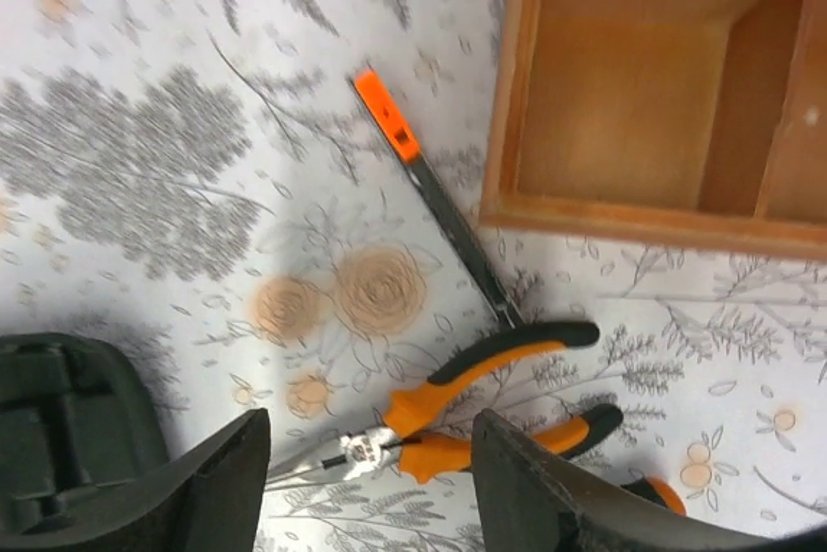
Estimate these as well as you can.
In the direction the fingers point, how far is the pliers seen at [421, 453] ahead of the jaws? Approximately 0.035 m.
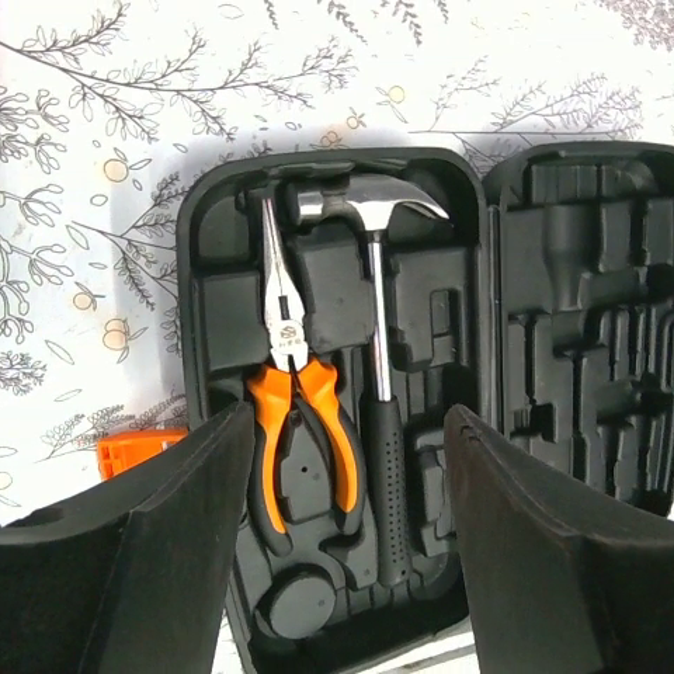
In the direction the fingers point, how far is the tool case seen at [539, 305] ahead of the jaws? Approximately 0.129 m.
